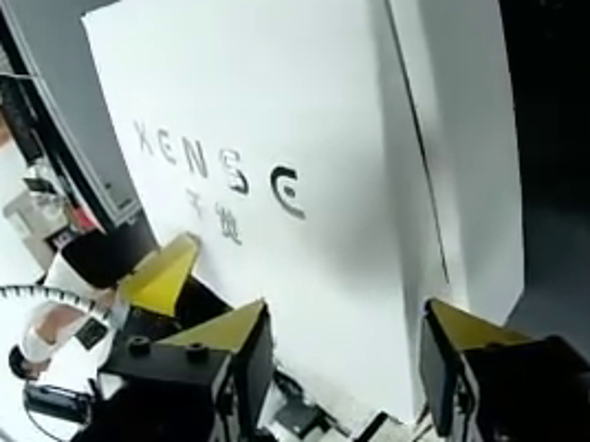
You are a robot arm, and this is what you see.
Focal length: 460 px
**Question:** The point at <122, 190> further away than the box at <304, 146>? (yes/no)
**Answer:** Yes.

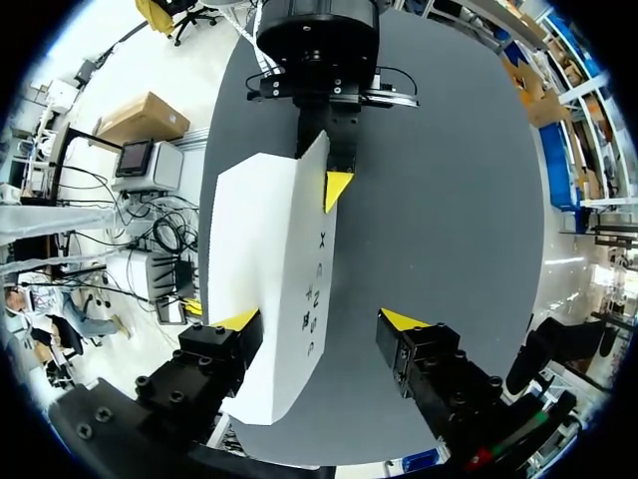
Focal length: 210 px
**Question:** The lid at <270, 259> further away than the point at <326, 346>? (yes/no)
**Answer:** No.

